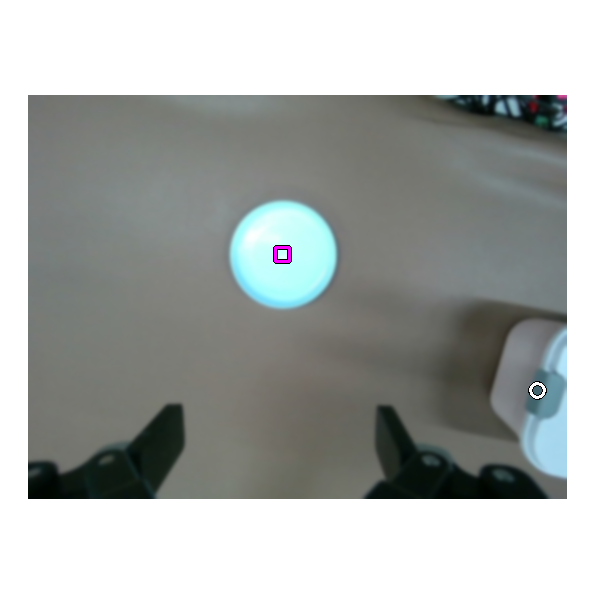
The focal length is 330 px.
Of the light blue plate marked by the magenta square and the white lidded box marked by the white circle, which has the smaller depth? the white lidded box
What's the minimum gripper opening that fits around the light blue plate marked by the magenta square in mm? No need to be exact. about 186mm
